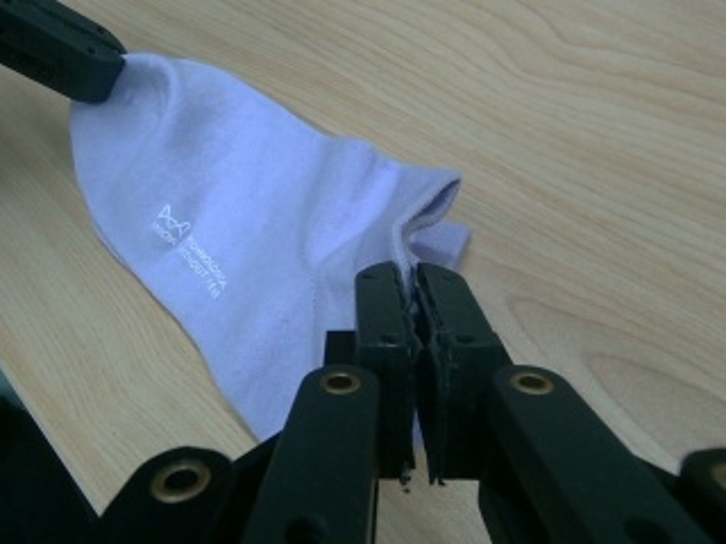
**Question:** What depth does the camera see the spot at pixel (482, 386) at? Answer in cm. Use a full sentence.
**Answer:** The z-distance from the camera to the spot at pixel (482, 386) is 7.4 cm.

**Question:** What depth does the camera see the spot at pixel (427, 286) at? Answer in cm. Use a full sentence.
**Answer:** The z-distance from the camera to the spot at pixel (427, 286) is 9.7 cm.

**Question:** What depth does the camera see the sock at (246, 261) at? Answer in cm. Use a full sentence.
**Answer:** The z-distance from the camera to the sock at (246, 261) is 17.2 cm.

